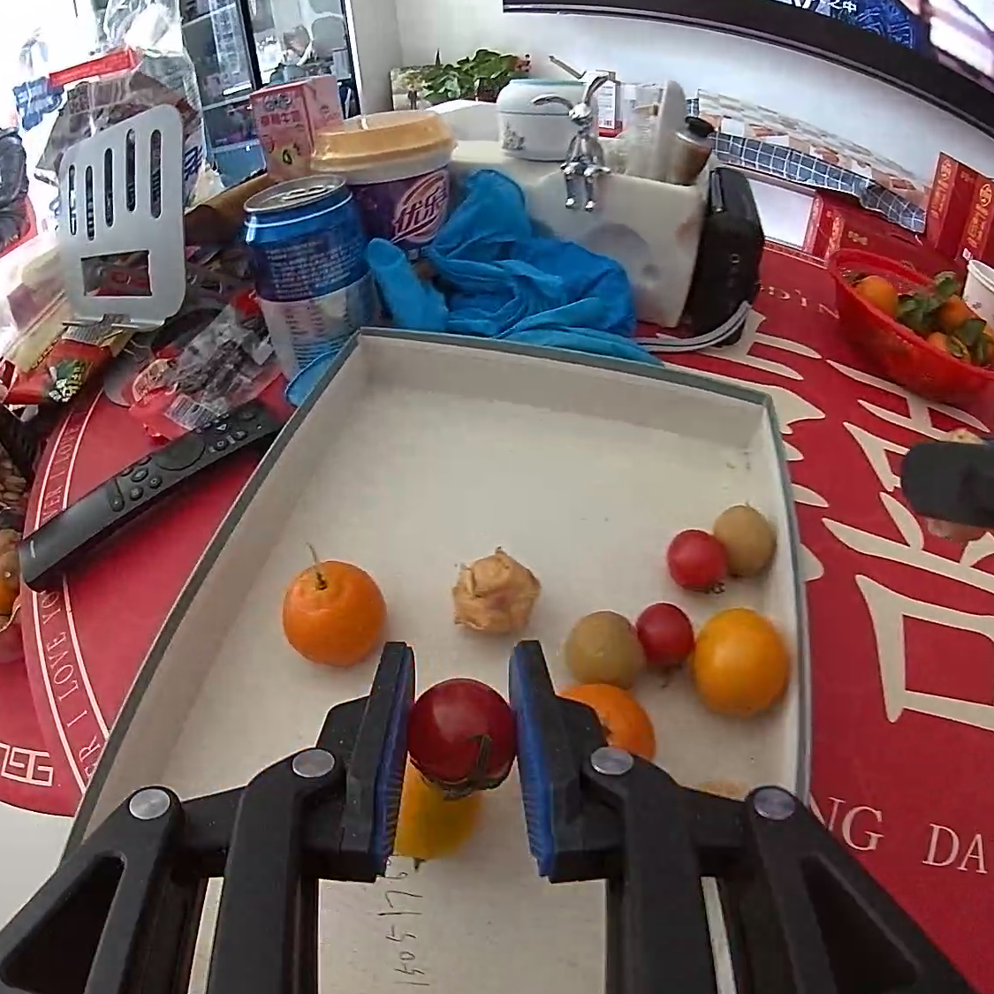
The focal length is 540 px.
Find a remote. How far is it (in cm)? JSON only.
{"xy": [146, 496], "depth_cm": 23.3}
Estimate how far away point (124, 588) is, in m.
0.220
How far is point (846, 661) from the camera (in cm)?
17.4
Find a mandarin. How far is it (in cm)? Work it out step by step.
Pixel: (333, 612)
Edges: (284, 596), (384, 631)
Apparent size = √((384 − 284)² + (631 − 596)²) = 106 px
Real size ≈ 3.6 cm
Distance = focal length × real size ÷ apparent size = 540 × 3.6 ÷ 106 = 18.3 cm
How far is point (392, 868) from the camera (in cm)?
14.2
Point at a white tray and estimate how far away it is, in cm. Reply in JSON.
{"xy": [526, 443], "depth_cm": 25.2}
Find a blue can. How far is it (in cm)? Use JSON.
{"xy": [309, 275], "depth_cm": 23.7}
